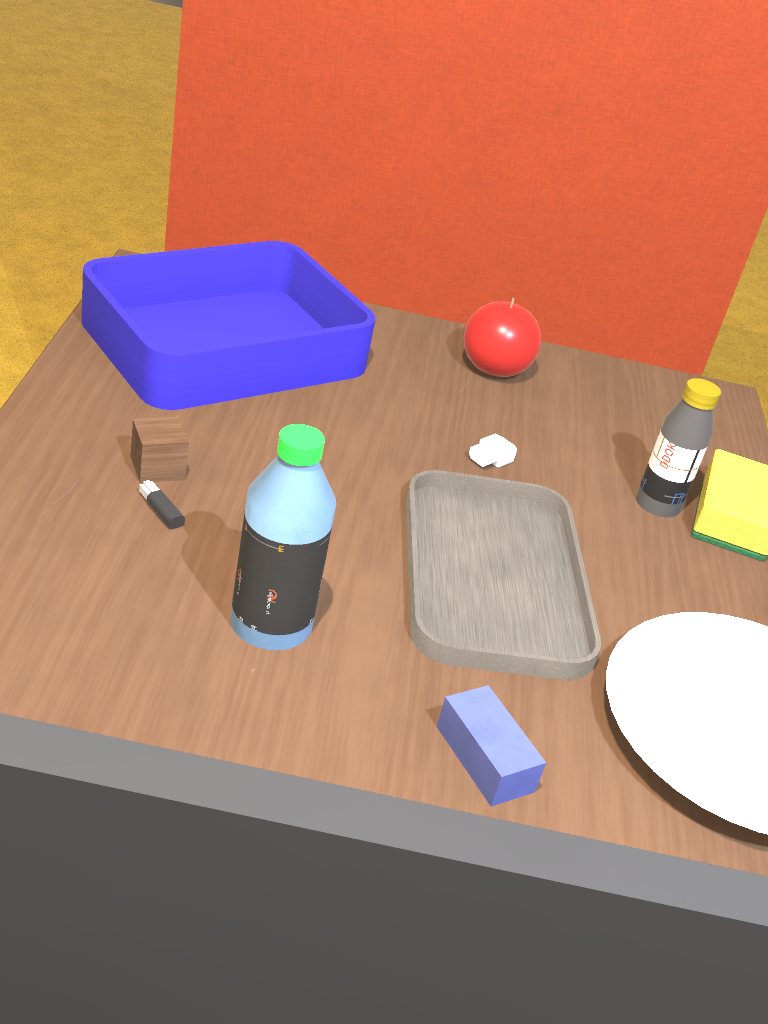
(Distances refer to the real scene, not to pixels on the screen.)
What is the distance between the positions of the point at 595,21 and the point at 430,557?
750mm

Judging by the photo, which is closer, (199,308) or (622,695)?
(622,695)

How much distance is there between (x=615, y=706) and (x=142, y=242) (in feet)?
9.200

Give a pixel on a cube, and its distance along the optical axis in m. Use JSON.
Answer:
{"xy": [159, 449], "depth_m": 0.963}

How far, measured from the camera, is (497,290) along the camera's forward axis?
1.568 meters

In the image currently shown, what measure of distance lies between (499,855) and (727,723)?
53.7cm

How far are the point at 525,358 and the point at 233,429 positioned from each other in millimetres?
318

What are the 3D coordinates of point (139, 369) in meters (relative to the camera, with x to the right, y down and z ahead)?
(-0.220, -0.128, 1.064)

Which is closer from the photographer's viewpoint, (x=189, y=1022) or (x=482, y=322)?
(x=189, y=1022)

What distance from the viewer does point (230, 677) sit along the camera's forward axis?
0.821 m

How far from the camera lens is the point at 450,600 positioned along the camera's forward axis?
0.924 m

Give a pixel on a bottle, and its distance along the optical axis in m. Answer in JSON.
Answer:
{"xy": [284, 544], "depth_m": 0.791}

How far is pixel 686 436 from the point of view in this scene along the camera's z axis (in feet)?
3.365

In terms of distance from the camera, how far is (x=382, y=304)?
1.599 m

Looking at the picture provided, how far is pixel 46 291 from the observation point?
3.032 metres

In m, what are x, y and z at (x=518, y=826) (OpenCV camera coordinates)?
(0.044, 0.104, 0.389)

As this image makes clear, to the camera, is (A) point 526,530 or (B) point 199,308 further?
(B) point 199,308

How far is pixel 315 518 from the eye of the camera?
78.7 cm

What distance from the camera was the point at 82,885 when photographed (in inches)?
15.91
